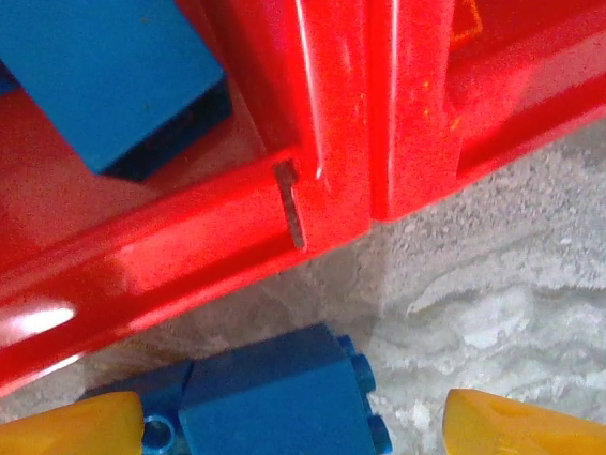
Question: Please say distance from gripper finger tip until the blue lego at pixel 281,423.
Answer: The Euclidean distance from the gripper fingertips to the blue lego at pixel 281,423 is 0.4 cm.

